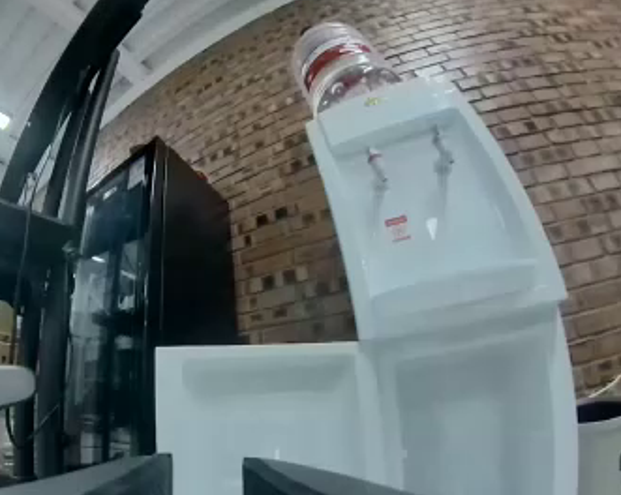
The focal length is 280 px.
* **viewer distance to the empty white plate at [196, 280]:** Can't see any empty white plate
